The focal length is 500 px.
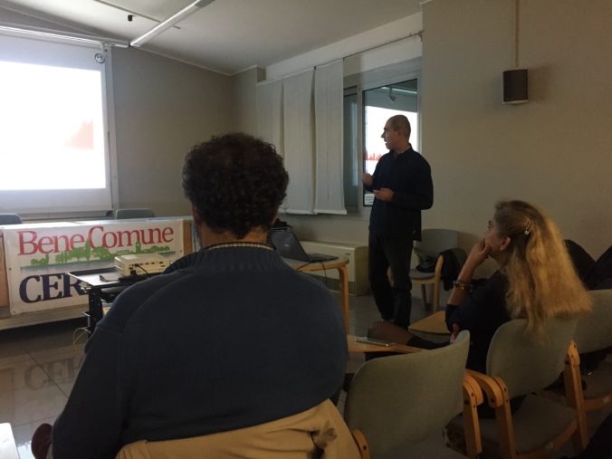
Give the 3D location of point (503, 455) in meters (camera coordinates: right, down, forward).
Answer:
(0.56, 0.64, 1.41)

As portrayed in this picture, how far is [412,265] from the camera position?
4.75m

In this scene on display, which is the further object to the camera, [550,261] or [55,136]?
[55,136]

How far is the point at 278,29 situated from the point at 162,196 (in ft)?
8.63

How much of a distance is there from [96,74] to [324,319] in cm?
581

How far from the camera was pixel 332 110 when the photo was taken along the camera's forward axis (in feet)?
17.5

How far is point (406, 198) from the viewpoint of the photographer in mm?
3221

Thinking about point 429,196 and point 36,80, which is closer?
point 429,196

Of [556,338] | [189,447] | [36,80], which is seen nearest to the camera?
[189,447]

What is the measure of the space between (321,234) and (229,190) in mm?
4884

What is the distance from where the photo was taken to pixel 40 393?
8.90 feet

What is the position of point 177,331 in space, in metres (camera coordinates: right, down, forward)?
(-0.20, 0.16, 0.76)

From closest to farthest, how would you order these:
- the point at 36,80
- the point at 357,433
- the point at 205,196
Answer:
1. the point at 205,196
2. the point at 357,433
3. the point at 36,80

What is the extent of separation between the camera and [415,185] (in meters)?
3.31

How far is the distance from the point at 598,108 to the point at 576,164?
0.39 metres

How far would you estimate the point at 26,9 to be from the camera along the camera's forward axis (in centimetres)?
536

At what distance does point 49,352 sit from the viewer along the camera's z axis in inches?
133

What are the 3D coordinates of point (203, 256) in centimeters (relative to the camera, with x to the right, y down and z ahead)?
(-18, 5, 88)

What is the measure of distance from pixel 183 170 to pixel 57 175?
5214mm

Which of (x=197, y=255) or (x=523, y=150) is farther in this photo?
(x=523, y=150)

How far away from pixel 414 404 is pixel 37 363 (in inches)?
113

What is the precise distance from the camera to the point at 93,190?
5.82m

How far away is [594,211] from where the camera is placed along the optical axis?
11.0 feet
